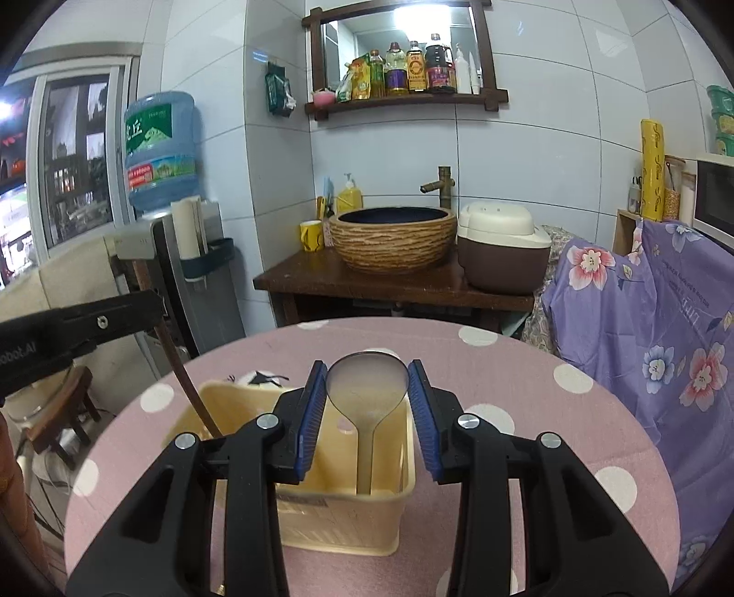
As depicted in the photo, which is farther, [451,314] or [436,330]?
[451,314]

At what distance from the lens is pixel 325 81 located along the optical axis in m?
0.890

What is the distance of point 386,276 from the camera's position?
74.0 centimetres

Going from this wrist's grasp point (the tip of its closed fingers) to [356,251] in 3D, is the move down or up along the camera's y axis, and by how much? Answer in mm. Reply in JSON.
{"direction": "up", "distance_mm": 155}

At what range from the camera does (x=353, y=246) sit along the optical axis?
28.74 inches

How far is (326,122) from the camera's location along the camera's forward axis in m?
0.981

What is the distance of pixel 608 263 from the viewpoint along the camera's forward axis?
0.477 meters

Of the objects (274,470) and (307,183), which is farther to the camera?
(307,183)

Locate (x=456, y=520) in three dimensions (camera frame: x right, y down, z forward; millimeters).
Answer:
(82, 207, 190)

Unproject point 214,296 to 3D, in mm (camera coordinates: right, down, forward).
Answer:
(-520, -1, 863)

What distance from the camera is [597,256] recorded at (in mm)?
498

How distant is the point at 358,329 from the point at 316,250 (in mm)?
593

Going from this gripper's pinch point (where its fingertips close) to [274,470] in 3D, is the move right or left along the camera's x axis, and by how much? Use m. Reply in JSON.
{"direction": "left", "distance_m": 0.027}

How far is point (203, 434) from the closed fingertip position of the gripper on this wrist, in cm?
12.9

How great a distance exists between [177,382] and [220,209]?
2.139ft

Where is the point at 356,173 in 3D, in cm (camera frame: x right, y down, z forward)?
(-4.5, -48.8, 104.3)

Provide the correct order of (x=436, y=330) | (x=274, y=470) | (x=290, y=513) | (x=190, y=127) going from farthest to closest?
(x=190, y=127) → (x=436, y=330) → (x=290, y=513) → (x=274, y=470)

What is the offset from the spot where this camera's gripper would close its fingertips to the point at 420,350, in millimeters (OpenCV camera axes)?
(85, 50, 316)

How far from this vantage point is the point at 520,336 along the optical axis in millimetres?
632

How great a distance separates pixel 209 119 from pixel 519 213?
96.8 cm

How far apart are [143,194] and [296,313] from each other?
63.3 centimetres

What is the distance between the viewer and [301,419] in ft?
0.270

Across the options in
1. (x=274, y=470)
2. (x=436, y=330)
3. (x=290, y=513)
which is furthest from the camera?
(x=436, y=330)

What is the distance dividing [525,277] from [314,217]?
0.862 meters

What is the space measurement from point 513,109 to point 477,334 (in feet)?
2.827

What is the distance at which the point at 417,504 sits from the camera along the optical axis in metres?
0.214
